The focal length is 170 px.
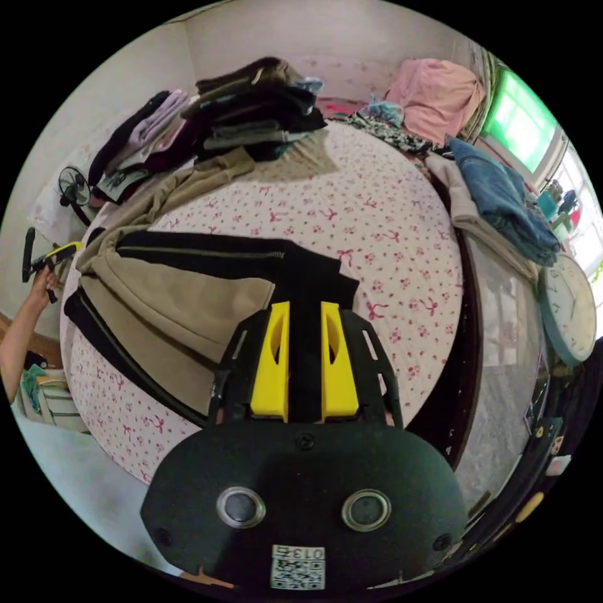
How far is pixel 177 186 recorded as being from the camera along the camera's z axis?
27.0 centimetres

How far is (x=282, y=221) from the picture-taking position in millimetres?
250

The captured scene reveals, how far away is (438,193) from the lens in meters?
0.29

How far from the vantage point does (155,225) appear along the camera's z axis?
0.27m

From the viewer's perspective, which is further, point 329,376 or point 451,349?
point 451,349

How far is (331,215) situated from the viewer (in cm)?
25.2

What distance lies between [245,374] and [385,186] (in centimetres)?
39.2

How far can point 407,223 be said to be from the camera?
24.8cm

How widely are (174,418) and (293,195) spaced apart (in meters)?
0.38

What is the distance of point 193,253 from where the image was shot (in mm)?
209

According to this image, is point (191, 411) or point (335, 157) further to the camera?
point (335, 157)

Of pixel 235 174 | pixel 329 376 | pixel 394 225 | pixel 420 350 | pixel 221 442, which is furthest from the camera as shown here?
pixel 235 174

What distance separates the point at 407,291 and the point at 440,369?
111 millimetres

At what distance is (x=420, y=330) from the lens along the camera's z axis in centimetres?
19.0

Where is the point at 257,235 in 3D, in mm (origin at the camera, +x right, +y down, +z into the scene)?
(-67, -104, 242)

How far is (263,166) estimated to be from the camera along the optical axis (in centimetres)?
31.4

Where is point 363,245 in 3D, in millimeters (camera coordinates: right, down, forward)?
(85, -85, 232)

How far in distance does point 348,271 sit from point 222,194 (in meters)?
0.29

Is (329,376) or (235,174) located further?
(235,174)

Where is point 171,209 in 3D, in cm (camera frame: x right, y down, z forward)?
(-28.3, -20.6, 28.0)

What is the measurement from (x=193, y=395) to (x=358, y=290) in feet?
0.72

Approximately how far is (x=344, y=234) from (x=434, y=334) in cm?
18.6

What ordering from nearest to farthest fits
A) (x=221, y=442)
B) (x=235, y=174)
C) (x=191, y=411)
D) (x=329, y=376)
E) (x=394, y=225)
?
1. (x=221, y=442)
2. (x=329, y=376)
3. (x=191, y=411)
4. (x=394, y=225)
5. (x=235, y=174)
